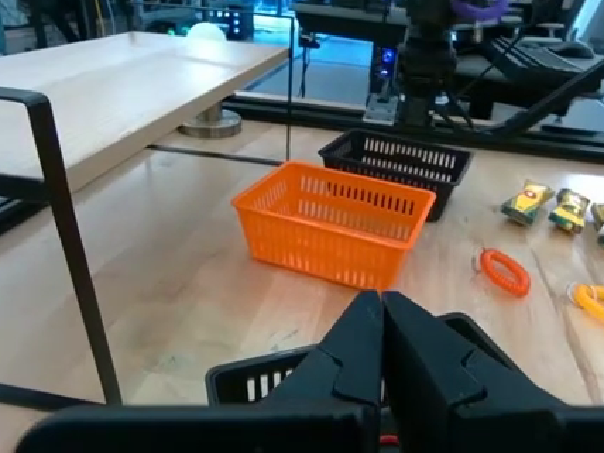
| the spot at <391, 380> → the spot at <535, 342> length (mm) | 297 |
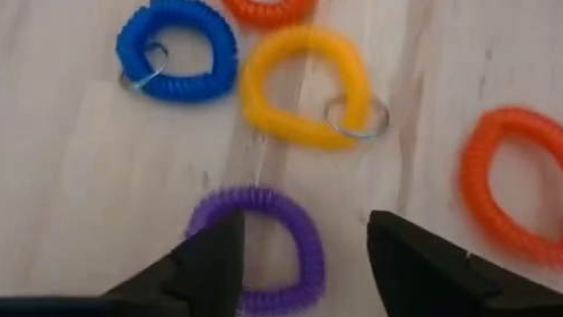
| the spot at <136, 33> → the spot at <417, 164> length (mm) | 124 |
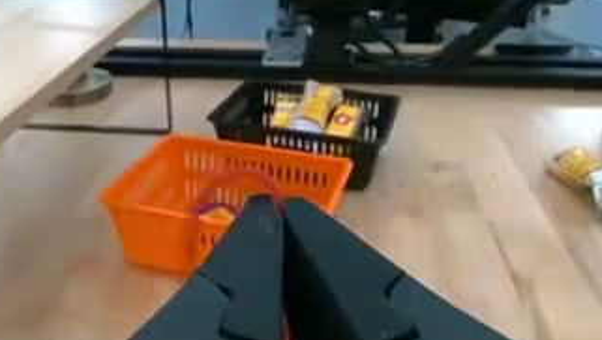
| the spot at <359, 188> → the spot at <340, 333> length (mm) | 470 |
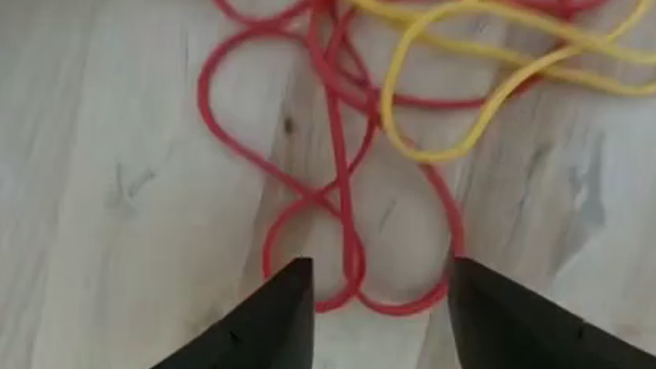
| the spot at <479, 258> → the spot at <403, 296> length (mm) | 22 |
